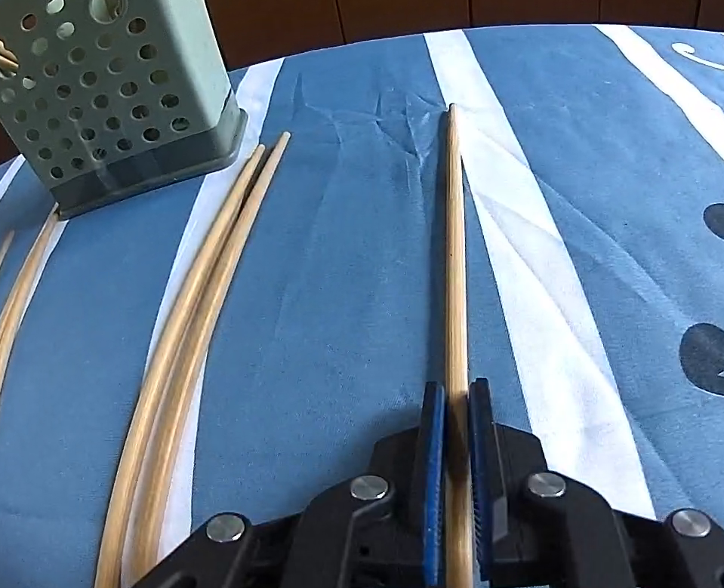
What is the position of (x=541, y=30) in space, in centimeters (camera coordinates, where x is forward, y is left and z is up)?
(26.7, -11.6, 18.3)

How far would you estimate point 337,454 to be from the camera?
0.404 feet

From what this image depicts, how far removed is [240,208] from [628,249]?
160 millimetres

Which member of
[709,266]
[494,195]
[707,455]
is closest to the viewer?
[707,455]

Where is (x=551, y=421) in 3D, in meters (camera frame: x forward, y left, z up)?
(0.114, -0.049, -0.035)

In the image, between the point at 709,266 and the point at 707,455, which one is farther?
the point at 709,266

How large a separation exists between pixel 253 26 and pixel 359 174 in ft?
3.97

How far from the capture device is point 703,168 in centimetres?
16.0

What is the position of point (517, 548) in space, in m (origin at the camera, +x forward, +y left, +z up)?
(0.066, -0.024, -0.043)

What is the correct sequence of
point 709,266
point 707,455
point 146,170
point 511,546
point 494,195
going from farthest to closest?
point 146,170, point 494,195, point 709,266, point 707,455, point 511,546

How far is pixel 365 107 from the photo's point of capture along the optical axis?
0.23 m

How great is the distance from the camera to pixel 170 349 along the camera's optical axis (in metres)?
0.15

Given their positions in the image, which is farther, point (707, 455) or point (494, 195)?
point (494, 195)

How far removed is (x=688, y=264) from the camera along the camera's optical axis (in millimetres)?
133

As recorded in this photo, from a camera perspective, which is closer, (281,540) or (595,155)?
(281,540)

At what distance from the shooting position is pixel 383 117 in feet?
0.73

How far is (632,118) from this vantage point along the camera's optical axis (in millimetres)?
190

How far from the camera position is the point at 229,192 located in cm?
21.1

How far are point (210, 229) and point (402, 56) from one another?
0.540 feet

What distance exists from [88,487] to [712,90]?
1.177ft

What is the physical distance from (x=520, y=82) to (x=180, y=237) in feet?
0.62

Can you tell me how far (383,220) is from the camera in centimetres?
17.5

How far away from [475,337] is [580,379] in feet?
0.11
